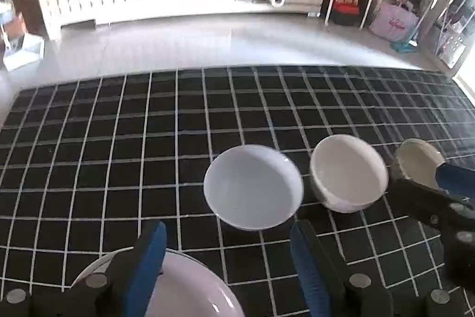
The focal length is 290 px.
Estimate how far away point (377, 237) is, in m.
0.345
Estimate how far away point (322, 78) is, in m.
0.556
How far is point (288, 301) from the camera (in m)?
0.293
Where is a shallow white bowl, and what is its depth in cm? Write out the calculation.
Position in the image: (252, 186)
Edges: (203, 188), (303, 188)
Size in the image = 303 − 203 = 100 px
True size ≈ 12.0 cm
Distance from the camera = focal length × true size / size in the image = 290 × 12.0 / 100 = 34.8 cm
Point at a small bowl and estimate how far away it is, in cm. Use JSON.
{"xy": [415, 158], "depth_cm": 38.9}
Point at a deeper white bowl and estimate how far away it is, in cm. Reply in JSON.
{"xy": [347, 180], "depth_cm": 37.8}
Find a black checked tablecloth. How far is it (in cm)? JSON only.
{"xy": [91, 154], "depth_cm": 40.6}
